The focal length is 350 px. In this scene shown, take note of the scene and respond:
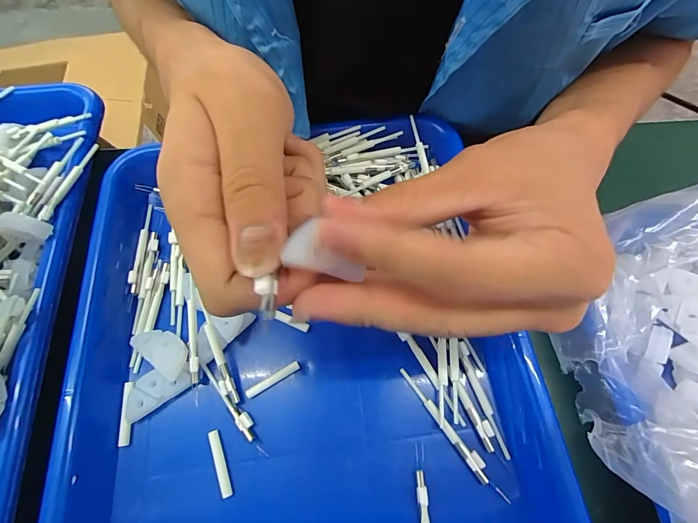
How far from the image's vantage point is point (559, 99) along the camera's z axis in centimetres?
22.2

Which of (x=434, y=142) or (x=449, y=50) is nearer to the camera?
(x=449, y=50)

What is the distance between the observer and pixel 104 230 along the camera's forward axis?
0.732 feet

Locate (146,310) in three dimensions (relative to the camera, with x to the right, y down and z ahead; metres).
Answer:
(-0.129, 0.032, 0.222)

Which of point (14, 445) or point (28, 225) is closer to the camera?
point (14, 445)

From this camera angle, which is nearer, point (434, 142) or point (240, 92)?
point (240, 92)

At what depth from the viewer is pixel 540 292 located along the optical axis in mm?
114

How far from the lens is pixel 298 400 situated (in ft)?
0.670

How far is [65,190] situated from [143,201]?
45mm

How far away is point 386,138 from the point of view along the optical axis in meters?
0.253

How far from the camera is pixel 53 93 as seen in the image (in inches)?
10.24

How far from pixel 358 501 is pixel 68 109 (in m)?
0.326

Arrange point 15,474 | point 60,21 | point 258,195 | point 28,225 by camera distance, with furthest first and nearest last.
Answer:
point 60,21 > point 28,225 > point 15,474 > point 258,195

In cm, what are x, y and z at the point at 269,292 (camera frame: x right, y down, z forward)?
(-2.6, 1.0, 11.2)

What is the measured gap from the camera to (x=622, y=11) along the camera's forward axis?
0.567 ft

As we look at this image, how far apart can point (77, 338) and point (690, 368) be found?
13.32 inches

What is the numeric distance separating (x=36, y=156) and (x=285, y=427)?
246 mm

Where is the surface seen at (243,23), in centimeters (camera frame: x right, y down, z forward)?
(-5.3, -12.0, 17.5)

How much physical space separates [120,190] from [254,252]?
0.184 metres

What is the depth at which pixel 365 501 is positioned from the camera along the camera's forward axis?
182mm

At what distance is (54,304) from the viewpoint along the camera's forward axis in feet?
0.659

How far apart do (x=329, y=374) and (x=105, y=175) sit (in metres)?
0.203

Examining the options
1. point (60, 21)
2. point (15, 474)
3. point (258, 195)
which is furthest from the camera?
point (60, 21)
